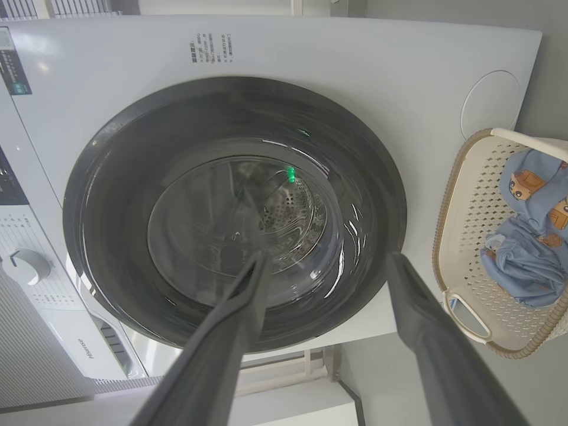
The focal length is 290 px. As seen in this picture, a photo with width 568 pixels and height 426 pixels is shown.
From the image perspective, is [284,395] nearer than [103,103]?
No

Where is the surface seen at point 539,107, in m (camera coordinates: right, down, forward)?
(0.405, -0.170, 0.422)

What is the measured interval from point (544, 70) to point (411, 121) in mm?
230

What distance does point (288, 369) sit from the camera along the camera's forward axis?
2.084 metres

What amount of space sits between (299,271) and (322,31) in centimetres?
38.8

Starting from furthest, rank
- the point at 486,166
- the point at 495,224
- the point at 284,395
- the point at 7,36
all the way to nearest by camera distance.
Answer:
the point at 284,395 > the point at 495,224 > the point at 486,166 > the point at 7,36

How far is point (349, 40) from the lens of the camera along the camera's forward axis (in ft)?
1.208

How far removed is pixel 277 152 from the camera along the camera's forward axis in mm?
401

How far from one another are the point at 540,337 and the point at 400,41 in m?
0.406

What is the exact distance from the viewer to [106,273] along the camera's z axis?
438 millimetres

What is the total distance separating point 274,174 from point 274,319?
0.277 m

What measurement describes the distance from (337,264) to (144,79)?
383mm

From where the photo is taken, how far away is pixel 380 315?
1.974 feet

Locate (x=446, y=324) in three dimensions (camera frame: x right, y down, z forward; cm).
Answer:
(4.2, 2.9, 6.9)

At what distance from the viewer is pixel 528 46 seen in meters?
0.389

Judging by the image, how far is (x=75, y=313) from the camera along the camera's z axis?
51.1 centimetres

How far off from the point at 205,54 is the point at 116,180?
7.14 inches

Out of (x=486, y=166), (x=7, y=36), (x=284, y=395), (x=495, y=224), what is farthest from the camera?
(x=284, y=395)

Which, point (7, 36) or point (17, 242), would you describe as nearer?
point (7, 36)

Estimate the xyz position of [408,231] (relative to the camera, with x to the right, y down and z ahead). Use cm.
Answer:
(22.7, 3.3, 50.9)

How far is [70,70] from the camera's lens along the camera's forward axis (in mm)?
359

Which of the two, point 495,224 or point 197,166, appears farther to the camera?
point 495,224

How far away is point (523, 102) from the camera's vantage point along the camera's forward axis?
0.447 metres
